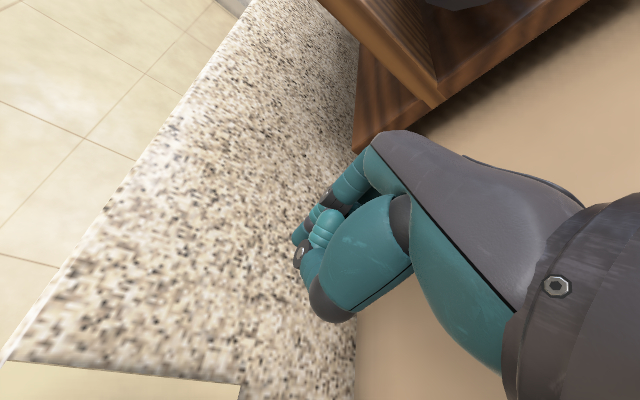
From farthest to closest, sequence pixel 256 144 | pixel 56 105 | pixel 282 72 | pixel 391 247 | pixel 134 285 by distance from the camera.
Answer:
1. pixel 56 105
2. pixel 282 72
3. pixel 256 144
4. pixel 134 285
5. pixel 391 247

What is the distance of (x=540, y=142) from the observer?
179 millimetres

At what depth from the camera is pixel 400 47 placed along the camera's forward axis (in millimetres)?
198

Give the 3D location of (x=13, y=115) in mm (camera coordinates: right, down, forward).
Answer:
(-1037, -286, 859)

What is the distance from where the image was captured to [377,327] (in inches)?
8.70

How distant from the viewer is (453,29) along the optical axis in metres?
0.23

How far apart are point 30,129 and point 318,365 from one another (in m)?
1.25

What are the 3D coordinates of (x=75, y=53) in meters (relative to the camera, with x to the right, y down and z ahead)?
(-1.016, -0.609, 1.055)

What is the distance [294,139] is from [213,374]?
224mm

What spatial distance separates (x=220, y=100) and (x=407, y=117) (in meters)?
0.18

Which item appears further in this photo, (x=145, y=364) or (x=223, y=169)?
(x=223, y=169)

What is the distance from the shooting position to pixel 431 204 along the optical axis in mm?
69

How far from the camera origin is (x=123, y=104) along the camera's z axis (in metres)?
1.09

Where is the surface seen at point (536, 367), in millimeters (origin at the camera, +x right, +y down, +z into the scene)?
(35, 27, 41)

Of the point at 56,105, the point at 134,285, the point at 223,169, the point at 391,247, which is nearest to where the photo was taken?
the point at 391,247

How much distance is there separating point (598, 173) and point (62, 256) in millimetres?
1184

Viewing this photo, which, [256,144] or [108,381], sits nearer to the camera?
[108,381]

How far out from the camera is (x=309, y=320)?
0.21 m

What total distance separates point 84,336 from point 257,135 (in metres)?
0.20

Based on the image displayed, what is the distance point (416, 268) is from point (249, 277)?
6.06 inches

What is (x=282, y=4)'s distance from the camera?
394mm

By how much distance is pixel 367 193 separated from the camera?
0.514ft

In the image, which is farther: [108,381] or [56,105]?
[56,105]
